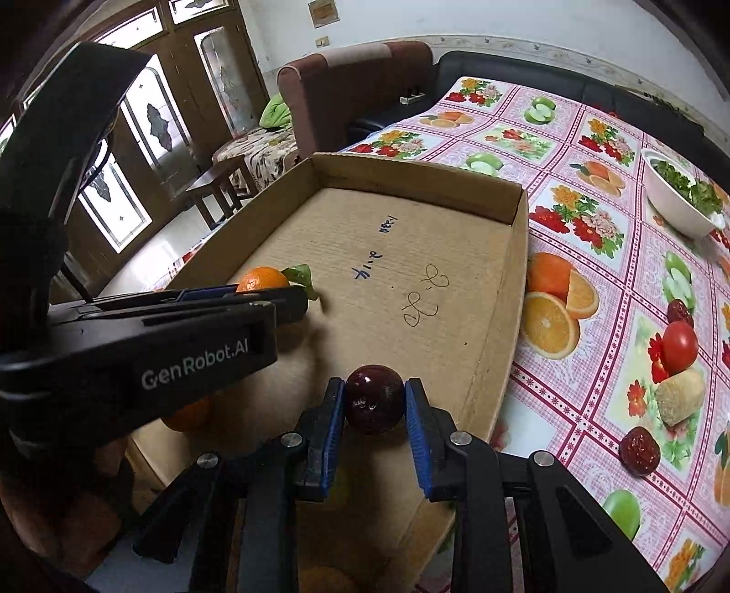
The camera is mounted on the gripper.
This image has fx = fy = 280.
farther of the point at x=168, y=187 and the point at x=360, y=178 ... The point at x=168, y=187.
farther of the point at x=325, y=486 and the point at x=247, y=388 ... The point at x=247, y=388.
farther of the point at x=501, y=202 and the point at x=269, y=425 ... The point at x=501, y=202.
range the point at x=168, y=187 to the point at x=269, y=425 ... 313 cm.
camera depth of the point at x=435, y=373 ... 14 cm.
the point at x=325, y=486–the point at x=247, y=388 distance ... 10 cm.
